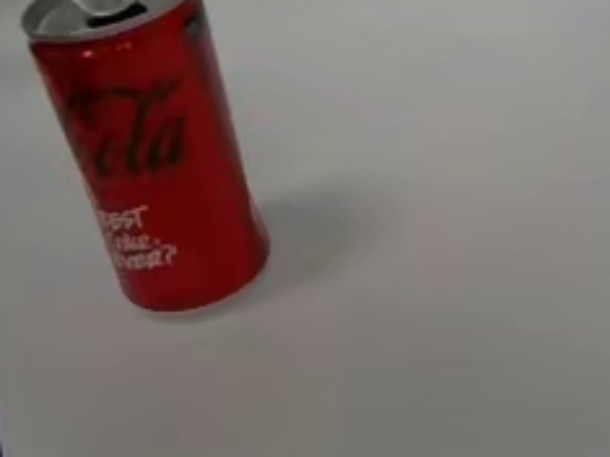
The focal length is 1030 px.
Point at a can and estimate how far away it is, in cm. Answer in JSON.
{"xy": [149, 141], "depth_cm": 29.4}
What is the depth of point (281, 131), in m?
0.426
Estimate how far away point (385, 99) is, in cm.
43.6
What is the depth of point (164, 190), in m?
0.302
